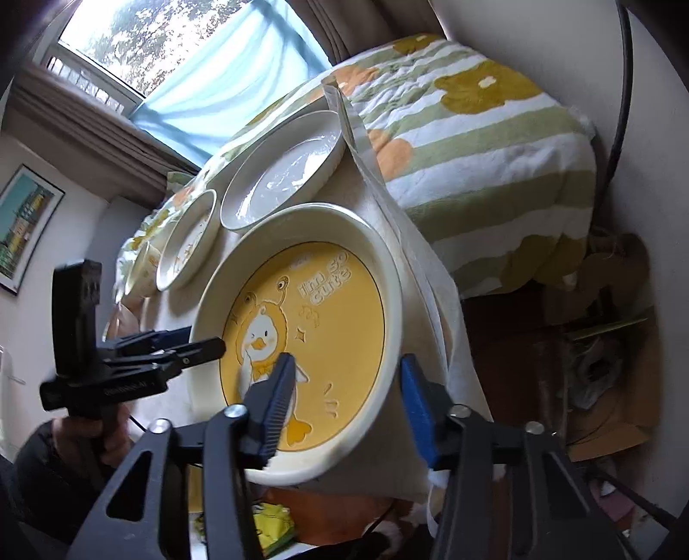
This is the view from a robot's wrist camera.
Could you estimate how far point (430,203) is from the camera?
Close to 41.4 centimeters.

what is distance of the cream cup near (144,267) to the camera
37.8 centimeters or so.

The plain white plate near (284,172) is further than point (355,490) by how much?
I'd say 16.5 centimeters.

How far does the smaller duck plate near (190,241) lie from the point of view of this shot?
I'd estimate 40.0 centimeters.

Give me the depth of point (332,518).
Close to 72.5 centimeters.

